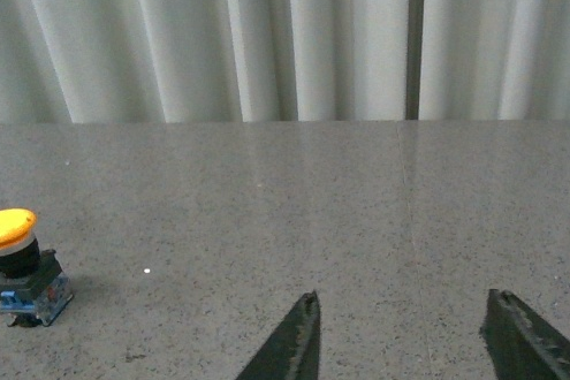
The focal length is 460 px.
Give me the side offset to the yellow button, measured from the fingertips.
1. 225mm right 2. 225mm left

2

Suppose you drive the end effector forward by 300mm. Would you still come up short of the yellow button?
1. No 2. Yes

1

